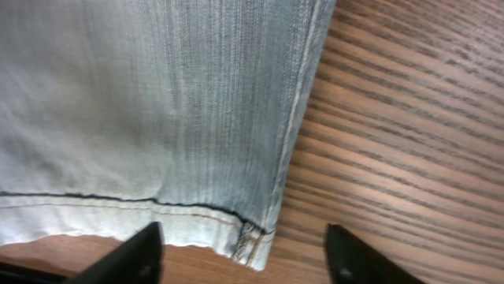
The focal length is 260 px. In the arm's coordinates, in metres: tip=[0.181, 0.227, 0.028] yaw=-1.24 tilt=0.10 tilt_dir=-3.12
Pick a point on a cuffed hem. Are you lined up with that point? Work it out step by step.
Cuffed hem: at (37, 217)
Going straight down, the gripper lands at: (252, 172)
Offset right in the image ≈ -0.130 m
Offset up in the image ≈ -0.040 m
Image right, in the arm's axes = (cos(yaw), sin(yaw)) = (cos(-1.24), sin(-1.24)) = (0.325, -0.946)
Image up, in the arm's axes = (-sin(yaw), cos(yaw)) = (0.946, 0.325)
Move = offset right · image right + offset up · image up = -0.130 · (0.325, -0.946) + (-0.040) · (0.946, 0.325) = (-0.080, 0.110) m
New position = tip + move = (0.181, 0.227) + (-0.080, 0.110) = (0.101, 0.337) m
Distance to move = √((-0.080)² + 0.110²) = 0.136 m
Lined up (within 0.02 m)? 0.136 ≥ 0.02, so no
